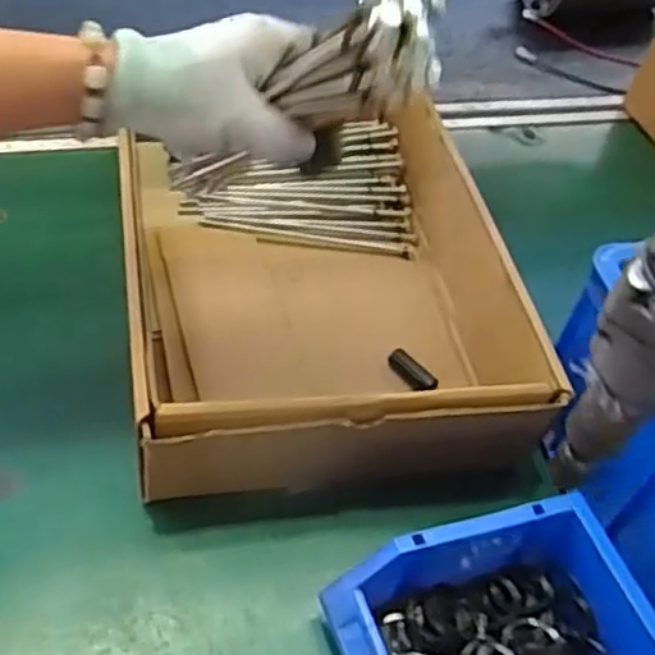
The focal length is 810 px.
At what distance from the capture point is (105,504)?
1.660 ft

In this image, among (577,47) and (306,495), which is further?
(577,47)

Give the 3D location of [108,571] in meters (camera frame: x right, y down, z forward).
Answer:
(-0.133, 0.147, 0.486)

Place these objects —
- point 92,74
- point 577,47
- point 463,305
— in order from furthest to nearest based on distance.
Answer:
point 577,47
point 463,305
point 92,74

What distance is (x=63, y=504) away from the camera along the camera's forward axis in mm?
502

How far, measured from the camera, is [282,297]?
0.626 meters

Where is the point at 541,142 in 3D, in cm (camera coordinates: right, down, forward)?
(21.2, -18.6, 83.2)

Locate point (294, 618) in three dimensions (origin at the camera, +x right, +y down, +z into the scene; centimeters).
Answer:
(-2.1, 17.2, 49.1)

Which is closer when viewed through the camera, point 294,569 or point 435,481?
point 294,569

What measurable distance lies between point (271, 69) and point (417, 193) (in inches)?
11.27

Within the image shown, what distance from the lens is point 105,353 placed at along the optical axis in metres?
0.566

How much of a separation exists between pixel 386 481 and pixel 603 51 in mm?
684

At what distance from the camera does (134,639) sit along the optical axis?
1.518 feet

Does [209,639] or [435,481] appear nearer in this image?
[209,639]

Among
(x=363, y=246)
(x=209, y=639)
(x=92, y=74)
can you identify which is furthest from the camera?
(x=363, y=246)

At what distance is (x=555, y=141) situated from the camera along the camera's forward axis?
833mm

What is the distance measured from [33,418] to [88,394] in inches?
1.58

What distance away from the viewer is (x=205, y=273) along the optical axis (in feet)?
2.032

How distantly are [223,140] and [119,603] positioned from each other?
0.276 m

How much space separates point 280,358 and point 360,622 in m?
0.203

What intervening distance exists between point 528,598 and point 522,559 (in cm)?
2.2

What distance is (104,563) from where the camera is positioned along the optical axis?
0.489m

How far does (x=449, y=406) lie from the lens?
0.486 metres
